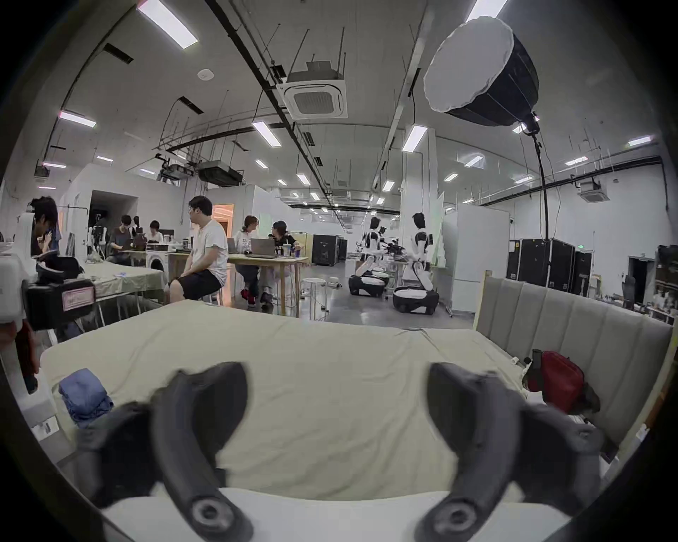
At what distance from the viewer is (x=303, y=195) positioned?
8959 millimetres

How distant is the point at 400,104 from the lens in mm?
3183

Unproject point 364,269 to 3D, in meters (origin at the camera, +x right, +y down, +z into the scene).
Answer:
(0.495, -0.037, 3.903)

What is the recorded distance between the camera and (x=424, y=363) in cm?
71.0

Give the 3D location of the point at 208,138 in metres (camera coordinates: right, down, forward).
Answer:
(-3.382, -3.446, 3.719)

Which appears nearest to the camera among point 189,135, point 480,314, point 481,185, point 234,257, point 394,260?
point 480,314

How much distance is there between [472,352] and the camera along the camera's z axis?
2.489 feet

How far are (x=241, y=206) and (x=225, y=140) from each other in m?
2.924

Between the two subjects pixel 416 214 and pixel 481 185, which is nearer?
pixel 416 214

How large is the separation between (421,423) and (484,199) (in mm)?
10351

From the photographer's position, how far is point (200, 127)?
4.706m

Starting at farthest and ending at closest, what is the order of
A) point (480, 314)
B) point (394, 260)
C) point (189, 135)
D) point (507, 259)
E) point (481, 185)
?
point (481, 185)
point (189, 135)
point (394, 260)
point (507, 259)
point (480, 314)

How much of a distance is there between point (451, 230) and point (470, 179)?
21.191 feet

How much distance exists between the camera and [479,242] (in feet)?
8.668

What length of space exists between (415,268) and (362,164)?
7.059 meters

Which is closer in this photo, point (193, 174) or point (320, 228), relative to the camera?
point (193, 174)

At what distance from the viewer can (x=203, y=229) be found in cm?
149.2

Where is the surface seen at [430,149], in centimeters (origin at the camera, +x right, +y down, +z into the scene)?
(291.8, -387.6, 518.5)

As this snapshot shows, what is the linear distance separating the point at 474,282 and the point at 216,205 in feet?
28.119

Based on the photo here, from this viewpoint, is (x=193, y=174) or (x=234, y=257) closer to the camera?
(x=234, y=257)

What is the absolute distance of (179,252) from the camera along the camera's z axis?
2014mm

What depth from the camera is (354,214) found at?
339.88 inches

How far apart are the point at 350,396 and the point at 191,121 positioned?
27.456 feet
